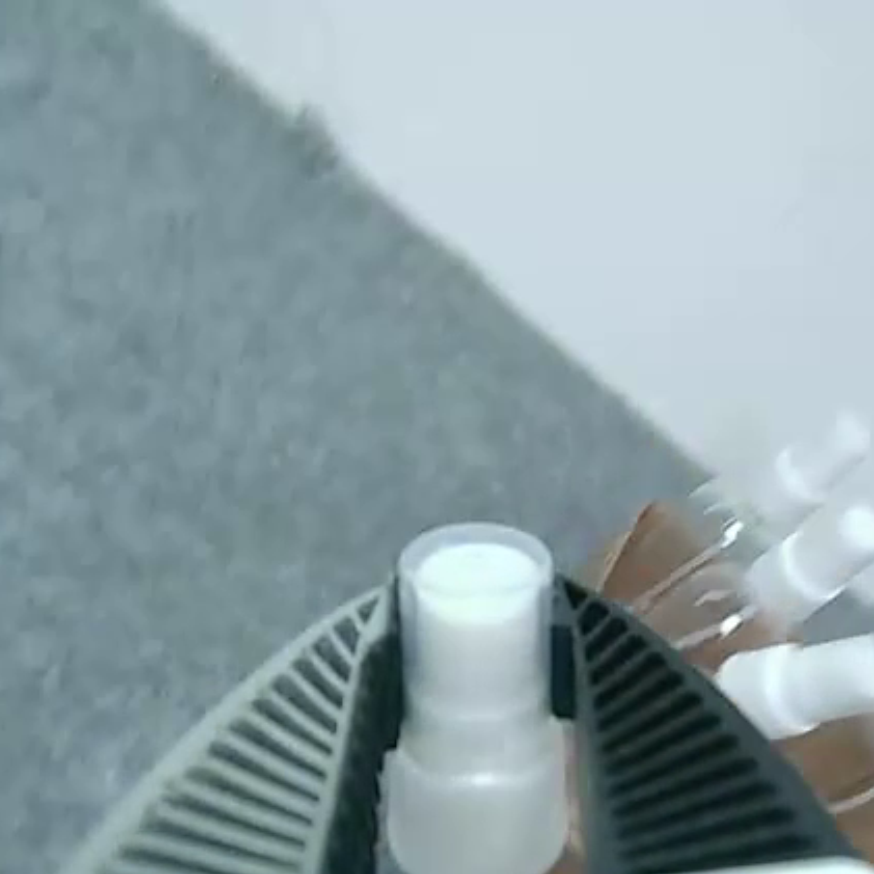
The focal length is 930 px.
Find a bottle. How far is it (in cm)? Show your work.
Location: (725, 611)
Opposite edges: (758, 559), (792, 632)
Apparent span = √((792 - 758)² + (632 - 559)²) = 81 px
Real span ≈ 2.4 cm
Depth = focal length · real span / apparent span = 930 · 2.4 / 81 = 27.6 cm
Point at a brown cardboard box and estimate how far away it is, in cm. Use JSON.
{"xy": [843, 756], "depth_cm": 39.6}
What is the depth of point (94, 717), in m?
0.255
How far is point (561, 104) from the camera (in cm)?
42.5
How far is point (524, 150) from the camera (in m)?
0.442
